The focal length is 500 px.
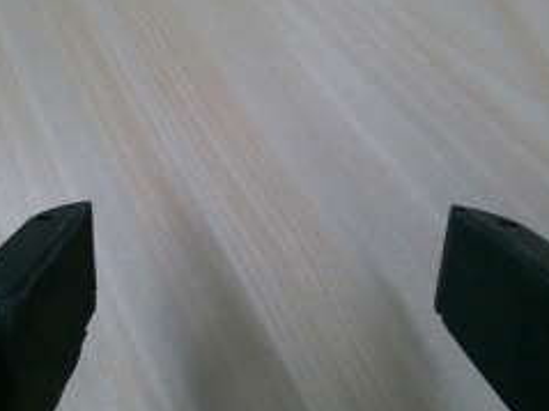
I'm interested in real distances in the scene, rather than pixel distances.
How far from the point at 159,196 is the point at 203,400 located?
0.183 ft

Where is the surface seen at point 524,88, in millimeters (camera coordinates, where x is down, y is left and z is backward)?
(-33, -69, -146)

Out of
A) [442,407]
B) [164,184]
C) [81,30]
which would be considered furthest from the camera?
[81,30]

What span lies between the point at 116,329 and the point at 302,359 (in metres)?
0.048

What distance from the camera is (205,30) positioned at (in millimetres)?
159

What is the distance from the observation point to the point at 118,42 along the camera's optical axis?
6.27 inches

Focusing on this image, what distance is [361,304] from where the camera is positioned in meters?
0.127

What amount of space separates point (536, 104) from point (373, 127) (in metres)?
0.044

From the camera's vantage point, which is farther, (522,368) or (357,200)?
(357,200)

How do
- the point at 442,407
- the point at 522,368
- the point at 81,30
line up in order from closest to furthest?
the point at 522,368 < the point at 442,407 < the point at 81,30

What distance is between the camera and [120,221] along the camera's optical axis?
0.138 meters

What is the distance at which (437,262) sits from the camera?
130mm

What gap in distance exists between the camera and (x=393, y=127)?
0.471 feet

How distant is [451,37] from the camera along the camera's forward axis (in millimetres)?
153

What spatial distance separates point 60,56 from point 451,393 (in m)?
0.150

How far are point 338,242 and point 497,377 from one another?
5.5 cm

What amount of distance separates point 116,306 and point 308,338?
2.00 inches

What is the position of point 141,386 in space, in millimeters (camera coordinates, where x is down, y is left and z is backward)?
(45, 33, -123)

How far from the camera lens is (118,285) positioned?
132 mm

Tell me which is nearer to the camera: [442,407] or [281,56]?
[442,407]

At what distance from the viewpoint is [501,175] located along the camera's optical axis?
0.450ft

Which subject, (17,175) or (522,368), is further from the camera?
(17,175)

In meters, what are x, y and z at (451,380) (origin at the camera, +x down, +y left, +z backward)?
(0.040, -0.040, -0.121)
